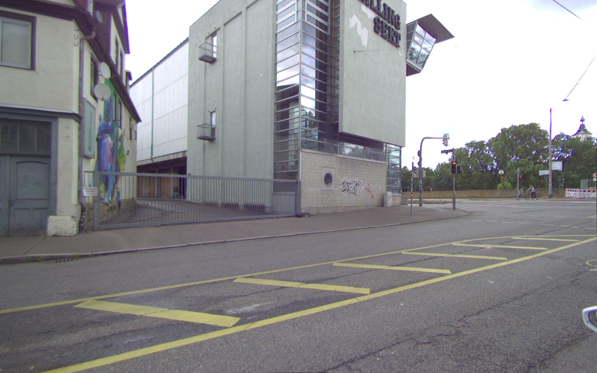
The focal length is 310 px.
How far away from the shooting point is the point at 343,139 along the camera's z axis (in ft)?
67.4

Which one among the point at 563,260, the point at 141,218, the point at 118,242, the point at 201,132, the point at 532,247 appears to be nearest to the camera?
the point at 563,260

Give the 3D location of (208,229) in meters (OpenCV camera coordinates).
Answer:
(-3.26, 1.39, 10.85)

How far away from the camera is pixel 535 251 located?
7.15m

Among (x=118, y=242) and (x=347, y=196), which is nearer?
(x=118, y=242)

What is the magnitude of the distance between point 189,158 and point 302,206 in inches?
553

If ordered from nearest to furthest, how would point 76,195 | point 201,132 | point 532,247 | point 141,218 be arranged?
point 532,247, point 76,195, point 141,218, point 201,132

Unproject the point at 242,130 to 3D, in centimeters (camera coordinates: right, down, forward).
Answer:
(-400, -387, 2124)

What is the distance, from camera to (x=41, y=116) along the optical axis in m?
9.16

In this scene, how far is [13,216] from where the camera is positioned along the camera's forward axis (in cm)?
907

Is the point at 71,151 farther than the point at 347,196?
No

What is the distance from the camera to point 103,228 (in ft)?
34.5

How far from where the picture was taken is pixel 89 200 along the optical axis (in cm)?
1138

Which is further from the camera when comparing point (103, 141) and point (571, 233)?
point (103, 141)

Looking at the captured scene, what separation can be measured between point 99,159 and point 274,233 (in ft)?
28.6

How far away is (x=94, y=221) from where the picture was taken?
1049 centimetres

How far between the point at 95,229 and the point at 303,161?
10791 mm

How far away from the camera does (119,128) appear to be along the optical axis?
58.6 ft

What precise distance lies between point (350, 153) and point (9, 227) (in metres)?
17.3

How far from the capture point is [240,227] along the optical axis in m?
11.5

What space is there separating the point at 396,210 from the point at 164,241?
13794 mm

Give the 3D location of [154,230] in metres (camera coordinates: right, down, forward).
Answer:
(-4.95, 1.36, 10.33)

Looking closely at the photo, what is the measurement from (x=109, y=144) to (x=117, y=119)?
3.14 m
